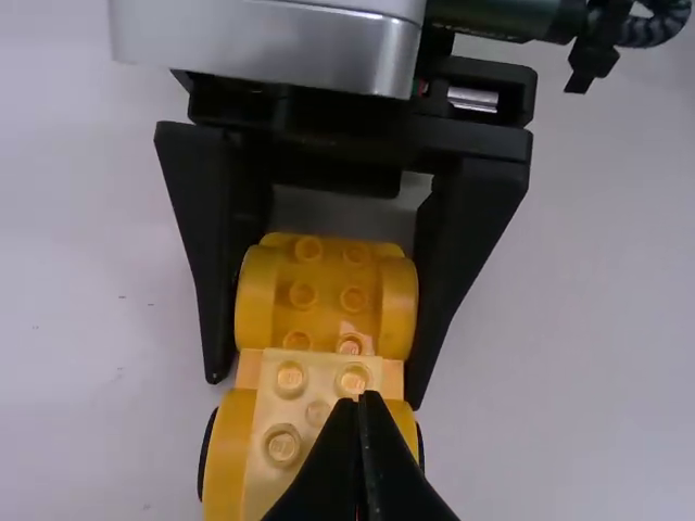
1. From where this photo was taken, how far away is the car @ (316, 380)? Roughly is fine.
Approximately 11 cm
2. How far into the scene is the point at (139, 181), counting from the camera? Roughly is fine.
Approximately 18 cm
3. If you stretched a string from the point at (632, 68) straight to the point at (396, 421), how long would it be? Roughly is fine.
Approximately 25 cm
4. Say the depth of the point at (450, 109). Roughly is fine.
Approximately 11 cm
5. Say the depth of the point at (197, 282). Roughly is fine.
Approximately 12 cm
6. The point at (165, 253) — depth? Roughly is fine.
Approximately 16 cm
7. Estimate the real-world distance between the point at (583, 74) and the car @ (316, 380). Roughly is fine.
Approximately 9 cm
